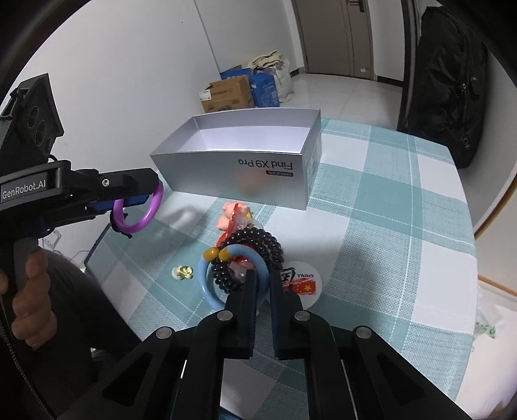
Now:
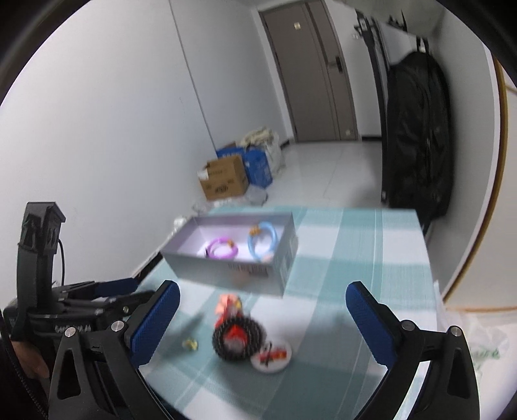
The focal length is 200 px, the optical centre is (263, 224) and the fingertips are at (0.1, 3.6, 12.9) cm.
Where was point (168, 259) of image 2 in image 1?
[159, 164]
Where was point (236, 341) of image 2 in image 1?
[246, 265]
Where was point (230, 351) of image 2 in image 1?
[236, 280]
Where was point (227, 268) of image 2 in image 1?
[236, 167]
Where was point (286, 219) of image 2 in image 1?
[313, 114]
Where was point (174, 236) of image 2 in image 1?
[167, 138]
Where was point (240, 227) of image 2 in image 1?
[253, 125]
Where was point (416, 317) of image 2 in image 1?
[460, 257]
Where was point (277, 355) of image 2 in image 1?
[303, 287]
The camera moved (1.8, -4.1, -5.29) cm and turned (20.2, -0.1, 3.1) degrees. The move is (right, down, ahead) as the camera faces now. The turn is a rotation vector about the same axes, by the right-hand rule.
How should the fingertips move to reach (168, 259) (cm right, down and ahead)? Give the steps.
Same point in image 1: (159, 164)
Lens distortion: too large to triangulate
Estimated depth ≈ 27.2 cm
Right of the camera ≈ -14.1 cm
Down from the camera ≈ 5.3 cm
Offset = (right, down, depth) - fingertips = (-14.1, 5.3, 27.2) - (0.1, 3.6, 12.9) = (-14.2, 1.7, 14.3) cm
Between the fingers? no
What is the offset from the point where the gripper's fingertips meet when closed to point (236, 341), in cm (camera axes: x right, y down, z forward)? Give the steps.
Same point in image 1: (246, 265)
Lens distortion: too large to triangulate
Estimated depth ≈ 17.8 cm
Right of the camera ≈ -2.8 cm
Down from the camera ≈ 12.0 cm
Offset = (right, down, depth) - fingertips = (-2.8, 12.0, 17.8) - (0.1, 3.6, 12.9) = (-2.9, 8.4, 4.9) cm
Between the fingers? no
